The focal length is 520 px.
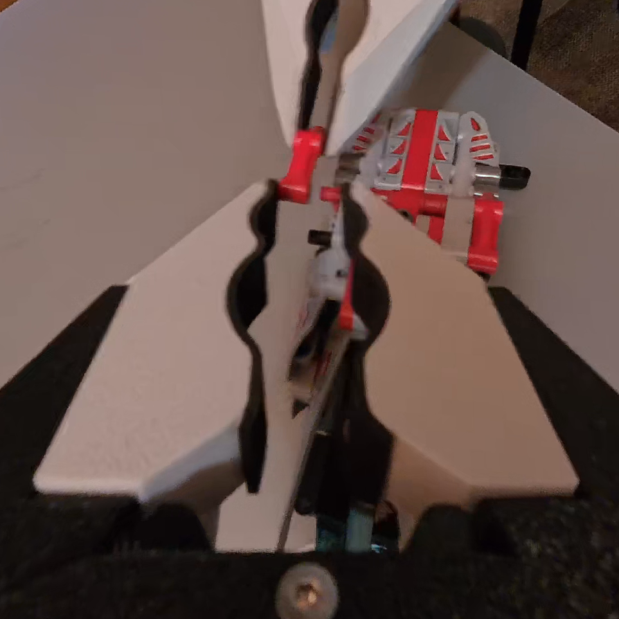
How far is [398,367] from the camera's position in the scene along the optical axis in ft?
0.27

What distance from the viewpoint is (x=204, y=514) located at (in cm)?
7.9

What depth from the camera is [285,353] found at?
0.24 metres

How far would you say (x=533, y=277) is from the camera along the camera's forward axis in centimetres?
23.1

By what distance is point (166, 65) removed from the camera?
12.21 inches

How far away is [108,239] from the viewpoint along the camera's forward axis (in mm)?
280

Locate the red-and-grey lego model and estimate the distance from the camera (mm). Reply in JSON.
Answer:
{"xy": [429, 185], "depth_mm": 164}

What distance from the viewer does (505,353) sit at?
8.4 centimetres
